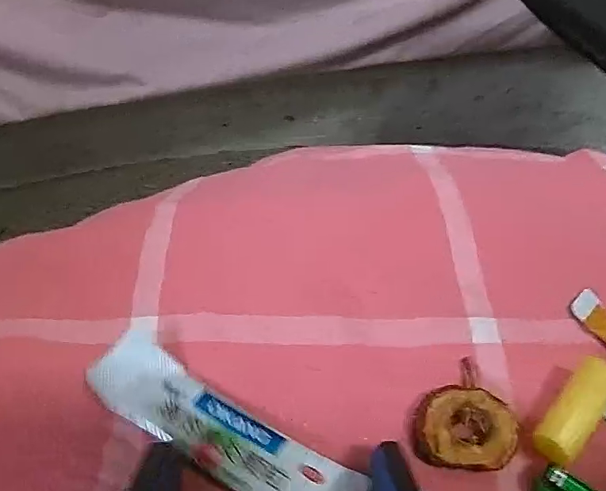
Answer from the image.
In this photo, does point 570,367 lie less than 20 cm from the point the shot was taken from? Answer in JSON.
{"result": true}
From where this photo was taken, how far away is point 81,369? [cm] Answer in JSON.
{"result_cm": 13.0}
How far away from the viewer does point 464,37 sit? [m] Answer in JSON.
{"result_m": 0.824}
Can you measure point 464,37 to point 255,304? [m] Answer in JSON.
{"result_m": 0.856}
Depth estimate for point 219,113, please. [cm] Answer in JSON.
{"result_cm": 100.2}
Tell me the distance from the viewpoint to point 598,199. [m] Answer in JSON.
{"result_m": 0.189}
